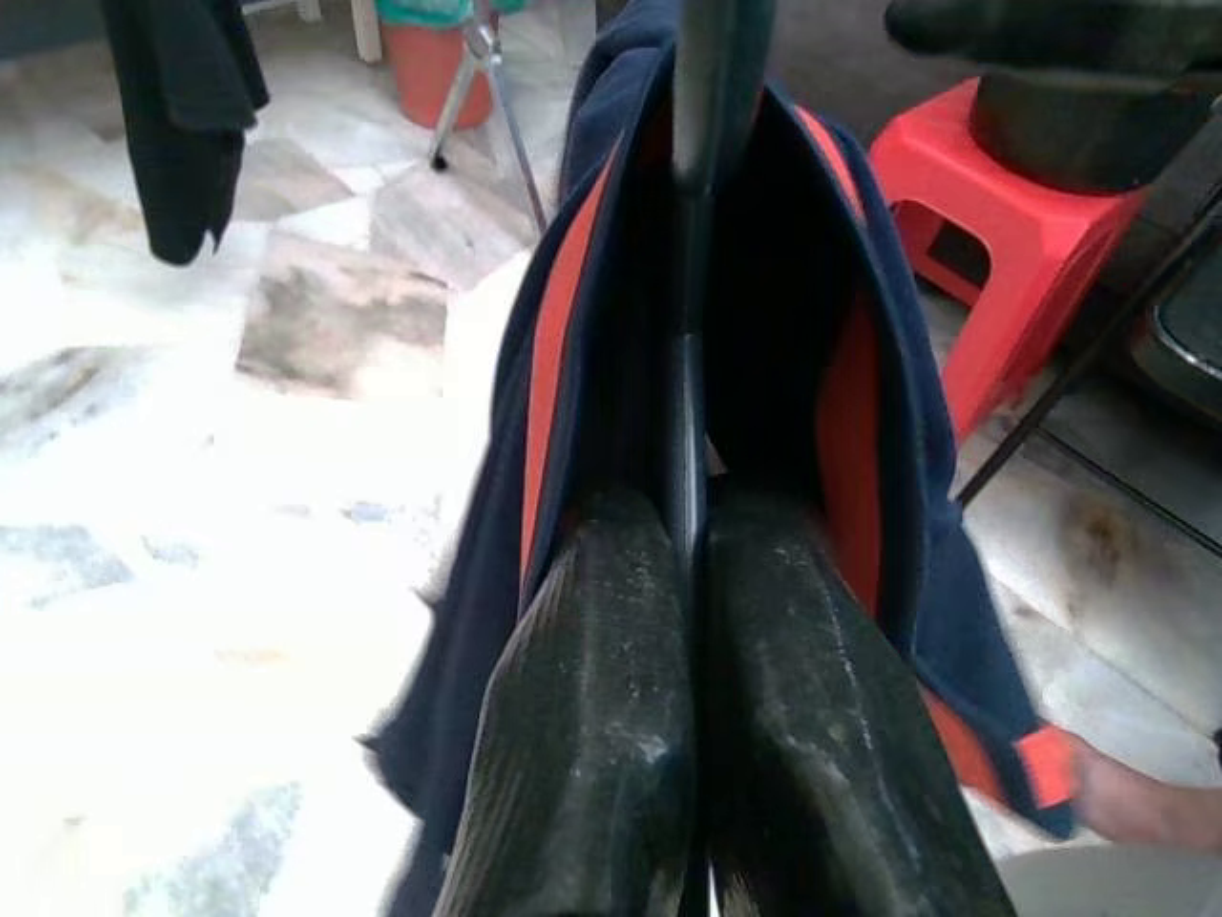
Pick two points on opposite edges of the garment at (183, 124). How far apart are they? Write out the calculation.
Real span ≈ 14.2 cm
Edges: (128, 135), (254, 112)
Span in the image = sqrt((254 - 128)^2 + (135 - 112)^2) = 128 px
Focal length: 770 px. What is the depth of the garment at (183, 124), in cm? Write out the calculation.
Distance = focal length * real span / span in the image = 770 * 14.2 / 128 = 85.4 cm
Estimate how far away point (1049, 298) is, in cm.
95.9
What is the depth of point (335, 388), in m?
1.113
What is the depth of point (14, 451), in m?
0.997
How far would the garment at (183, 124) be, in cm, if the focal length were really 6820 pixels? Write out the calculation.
Distance = focal length * real span / span in the image = 6820 * 14.2 / 128 = 756.6 cm
